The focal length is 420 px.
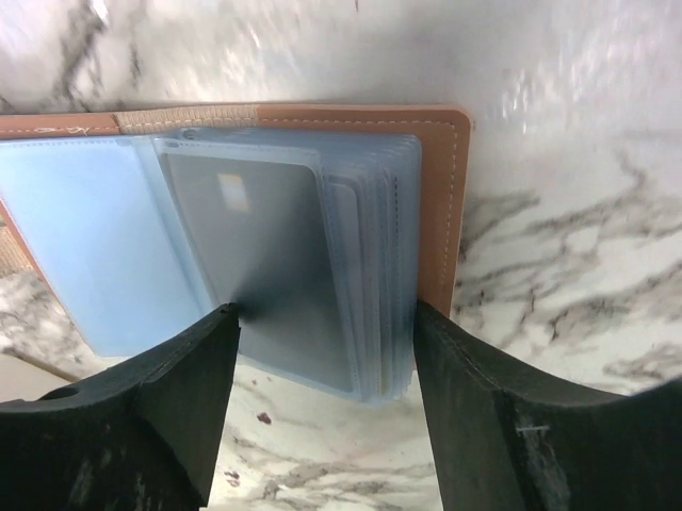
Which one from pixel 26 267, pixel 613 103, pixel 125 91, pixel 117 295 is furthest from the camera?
pixel 26 267

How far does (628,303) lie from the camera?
0.14m

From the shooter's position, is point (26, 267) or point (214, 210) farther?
point (26, 267)

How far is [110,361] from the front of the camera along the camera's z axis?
21.1 centimetres

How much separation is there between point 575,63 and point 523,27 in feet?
0.05

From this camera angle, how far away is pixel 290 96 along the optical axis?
0.12 m

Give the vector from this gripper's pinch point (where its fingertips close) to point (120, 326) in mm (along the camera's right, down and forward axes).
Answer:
(-84, 8, 17)

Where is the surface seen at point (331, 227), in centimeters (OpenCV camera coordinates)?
(-0.3, -0.8, 11.0)

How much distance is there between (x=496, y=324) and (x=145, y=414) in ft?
0.39

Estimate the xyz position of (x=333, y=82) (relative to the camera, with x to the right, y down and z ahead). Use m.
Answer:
(-0.003, -0.047, 0.111)

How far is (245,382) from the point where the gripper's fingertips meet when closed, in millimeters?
78

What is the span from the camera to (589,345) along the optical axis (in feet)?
0.49

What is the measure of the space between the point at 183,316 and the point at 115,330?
32mm

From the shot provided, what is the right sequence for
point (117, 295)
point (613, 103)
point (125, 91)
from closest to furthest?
point (613, 103) < point (125, 91) < point (117, 295)

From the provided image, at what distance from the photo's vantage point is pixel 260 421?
0.22 metres

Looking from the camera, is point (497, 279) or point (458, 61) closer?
point (458, 61)

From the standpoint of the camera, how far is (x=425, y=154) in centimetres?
11.5

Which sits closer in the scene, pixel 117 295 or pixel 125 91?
pixel 125 91

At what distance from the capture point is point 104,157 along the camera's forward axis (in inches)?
4.83

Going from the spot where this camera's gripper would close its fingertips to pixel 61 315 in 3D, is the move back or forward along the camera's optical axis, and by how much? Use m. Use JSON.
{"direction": "forward", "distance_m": 0.047}

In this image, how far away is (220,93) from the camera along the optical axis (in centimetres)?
11.8

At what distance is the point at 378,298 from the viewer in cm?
12.2

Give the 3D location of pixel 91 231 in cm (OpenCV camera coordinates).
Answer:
(-8.5, -0.9, 13.9)

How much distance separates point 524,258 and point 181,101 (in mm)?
115

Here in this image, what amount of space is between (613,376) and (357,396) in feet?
0.32

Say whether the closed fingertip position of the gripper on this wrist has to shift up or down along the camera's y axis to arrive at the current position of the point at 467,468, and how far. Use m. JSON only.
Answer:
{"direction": "down", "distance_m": 0.025}
